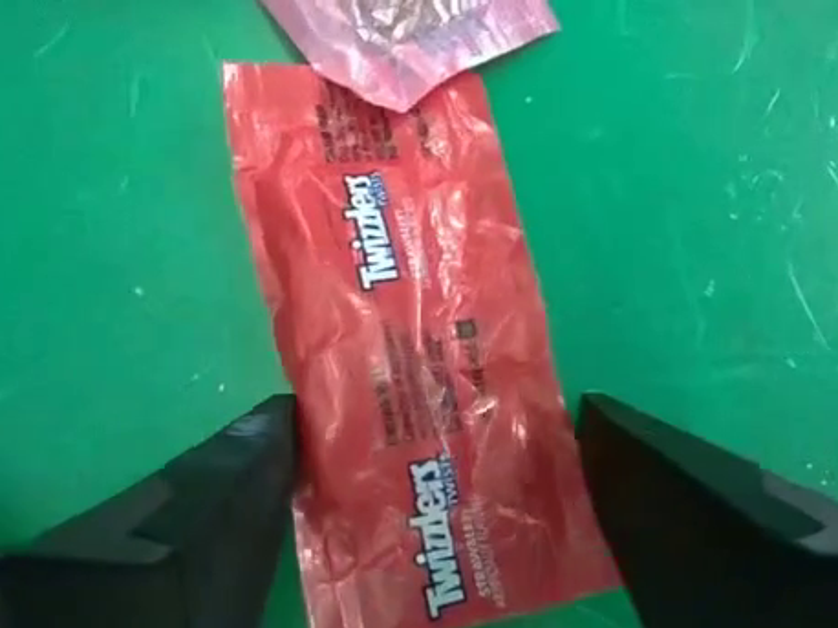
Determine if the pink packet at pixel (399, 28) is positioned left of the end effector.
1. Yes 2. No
1
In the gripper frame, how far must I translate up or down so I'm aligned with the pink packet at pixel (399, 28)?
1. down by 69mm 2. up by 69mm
2
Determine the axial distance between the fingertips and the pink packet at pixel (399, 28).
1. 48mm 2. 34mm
2
